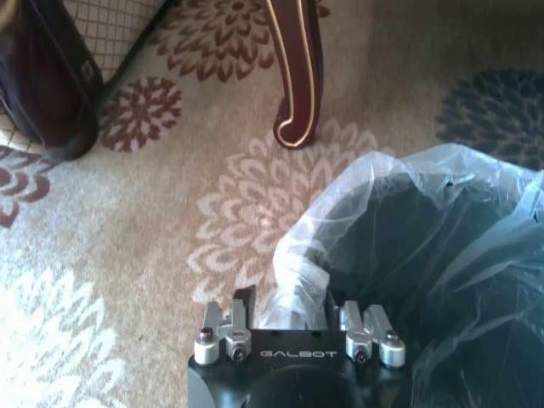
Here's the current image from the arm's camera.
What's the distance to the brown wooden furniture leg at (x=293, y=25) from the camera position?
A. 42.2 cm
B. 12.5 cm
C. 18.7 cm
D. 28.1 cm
A
